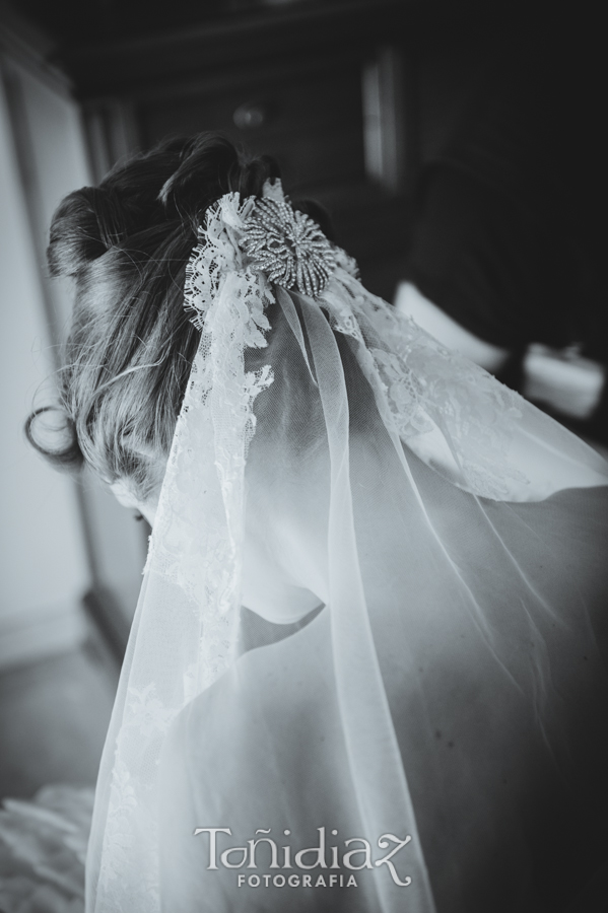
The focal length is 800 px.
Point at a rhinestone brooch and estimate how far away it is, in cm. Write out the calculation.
Position in the image: (288, 247)
Endpoints: (254, 209), (325, 285)
Size in the image = √((325 - 254)² + (285 - 209)²) = 104 px
Real size ≈ 5.8 cm
Distance from the camera = focal length × real size / size in the image = 800 × 5.8 / 104 = 44.6 cm
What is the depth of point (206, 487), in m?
0.405
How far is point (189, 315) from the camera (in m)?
0.429
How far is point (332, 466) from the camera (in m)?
0.422
